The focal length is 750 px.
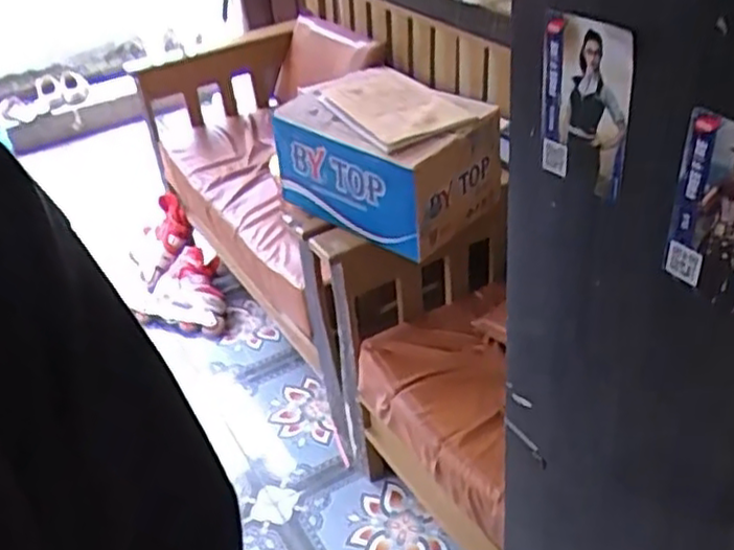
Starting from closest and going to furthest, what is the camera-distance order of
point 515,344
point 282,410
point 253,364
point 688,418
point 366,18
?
point 688,418 → point 515,344 → point 282,410 → point 253,364 → point 366,18

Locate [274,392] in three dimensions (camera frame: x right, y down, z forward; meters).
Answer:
(-0.255, 0.324, 2.051)

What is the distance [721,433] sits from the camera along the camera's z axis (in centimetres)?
38.6

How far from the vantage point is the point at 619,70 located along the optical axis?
1.114 feet

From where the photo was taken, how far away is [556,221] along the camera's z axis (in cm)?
46.1

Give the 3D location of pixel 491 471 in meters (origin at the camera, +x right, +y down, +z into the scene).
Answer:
(0.202, 0.317, 1.204)

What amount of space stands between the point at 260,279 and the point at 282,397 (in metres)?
0.334

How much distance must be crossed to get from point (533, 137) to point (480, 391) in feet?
2.943

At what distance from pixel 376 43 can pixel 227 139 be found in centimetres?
60.3

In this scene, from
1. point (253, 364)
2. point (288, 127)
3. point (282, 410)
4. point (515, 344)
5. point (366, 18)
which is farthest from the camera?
point (366, 18)

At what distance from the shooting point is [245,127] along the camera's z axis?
253.1 centimetres

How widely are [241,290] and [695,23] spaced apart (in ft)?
6.888

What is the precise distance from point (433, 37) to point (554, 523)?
164.6 cm

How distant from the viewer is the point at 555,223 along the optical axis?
0.465m

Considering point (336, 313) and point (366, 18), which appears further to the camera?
point (366, 18)

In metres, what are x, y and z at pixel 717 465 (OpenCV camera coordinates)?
(0.187, 0.102, 0.397)

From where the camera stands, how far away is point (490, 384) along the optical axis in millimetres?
1301

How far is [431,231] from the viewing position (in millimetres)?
1293

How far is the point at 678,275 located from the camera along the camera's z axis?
37.1cm

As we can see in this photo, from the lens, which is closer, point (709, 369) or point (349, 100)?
point (709, 369)

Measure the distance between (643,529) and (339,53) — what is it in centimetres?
202.5

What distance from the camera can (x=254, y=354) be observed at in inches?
86.65

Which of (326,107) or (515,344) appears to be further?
(326,107)
